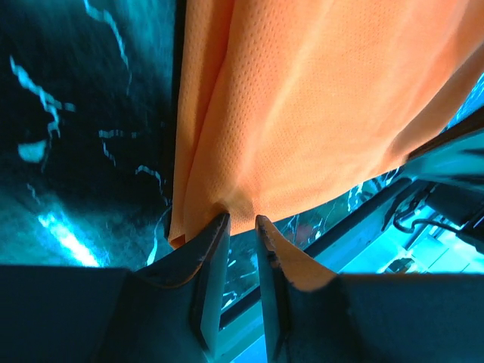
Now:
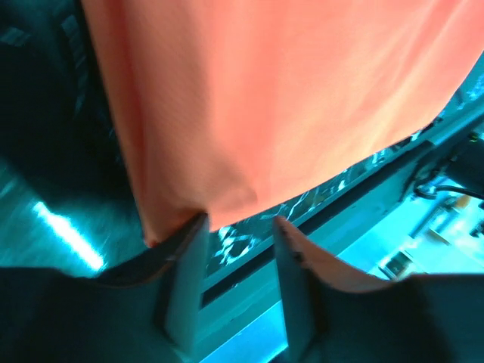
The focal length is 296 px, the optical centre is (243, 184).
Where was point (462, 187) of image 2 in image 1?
[442, 215]
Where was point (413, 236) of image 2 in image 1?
[406, 248]
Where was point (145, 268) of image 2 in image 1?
on the gripper
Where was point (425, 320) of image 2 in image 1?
on the gripper
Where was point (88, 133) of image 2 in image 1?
moved
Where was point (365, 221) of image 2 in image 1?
[350, 251]
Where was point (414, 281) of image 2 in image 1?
on the gripper
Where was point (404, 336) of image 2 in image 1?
on the gripper
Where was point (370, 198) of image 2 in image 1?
[351, 235]
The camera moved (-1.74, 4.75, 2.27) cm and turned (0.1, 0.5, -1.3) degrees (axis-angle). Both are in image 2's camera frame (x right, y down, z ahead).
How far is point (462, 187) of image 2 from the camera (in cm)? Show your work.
In image 1: (442, 215)
Lens distortion: small
Corrected for the turn = (442, 215) rotated by (-0.1, -0.5, 1.3) degrees = (438, 220)
Shift in y = 220 − 187 = 33 px
Pixels from centre = 220 − 184 = 36 px
Depth = (focal length × move down − pixels from centre × move ahead) / shift = (296 × 4.75 − 36 × 2.27) / 33 = (1406 − 81.72) / 33 = 1324.28 / 33 = 40.1 cm
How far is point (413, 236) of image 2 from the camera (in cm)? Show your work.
In image 1: (406, 248)
Lens distortion: small
Corrected for the turn = (406, 248) rotated by (-0.1, -0.5, 1.3) degrees = (401, 252)
Shift in y = 252 − 236 = 16 px
Pixels from centre = 252 − 184 = 68 px
Depth = (focal length × move down − pixels from centre × move ahead) / shift = (296 × 4.75 − 68 × 2.27) / 16 = (1406 − 154.36) / 16 = 1251.64 / 16 = 78.2 cm
